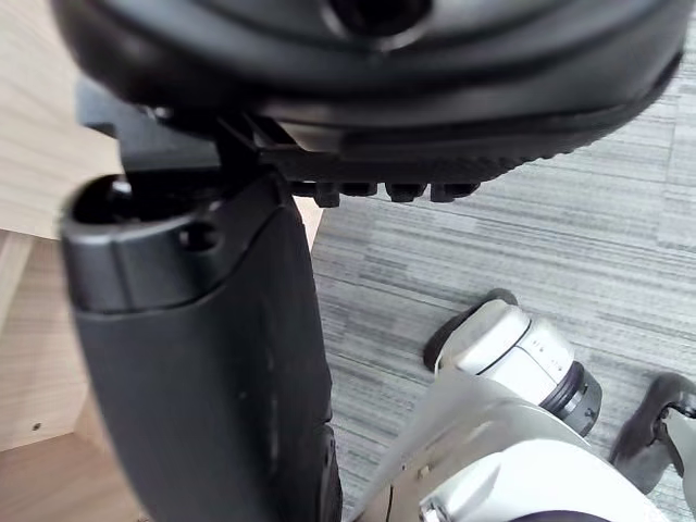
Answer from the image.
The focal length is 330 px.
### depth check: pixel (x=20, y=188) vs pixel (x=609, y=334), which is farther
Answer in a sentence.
Pixel (x=609, y=334) is the more distant one.

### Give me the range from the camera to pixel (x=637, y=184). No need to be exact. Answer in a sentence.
I'd estimate 56 cm.

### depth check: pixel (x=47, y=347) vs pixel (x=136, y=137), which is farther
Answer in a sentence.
Pixel (x=47, y=347) is the more distant one.

